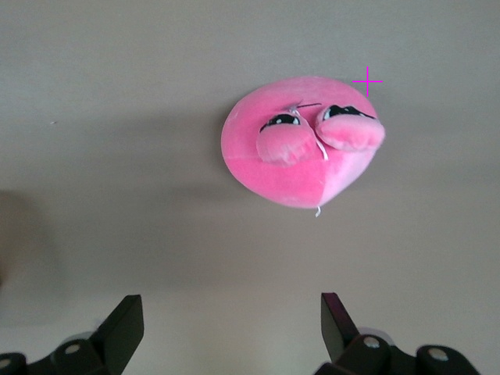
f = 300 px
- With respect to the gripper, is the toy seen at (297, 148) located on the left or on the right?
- right
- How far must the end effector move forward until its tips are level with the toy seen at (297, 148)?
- 0.090 meters
